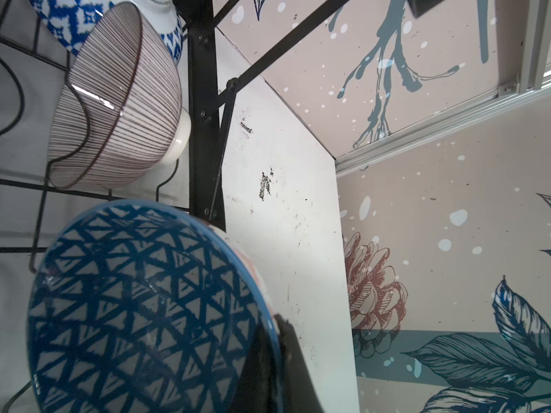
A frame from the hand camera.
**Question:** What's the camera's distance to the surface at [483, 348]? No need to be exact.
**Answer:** ~40 cm

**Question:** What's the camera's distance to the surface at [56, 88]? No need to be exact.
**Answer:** ~18 cm

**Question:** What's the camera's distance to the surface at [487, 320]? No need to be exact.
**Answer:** ~41 cm

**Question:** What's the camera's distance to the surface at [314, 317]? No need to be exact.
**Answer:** ~39 cm

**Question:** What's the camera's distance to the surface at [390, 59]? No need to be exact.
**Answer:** ~47 cm

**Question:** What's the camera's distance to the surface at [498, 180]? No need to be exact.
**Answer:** ~47 cm

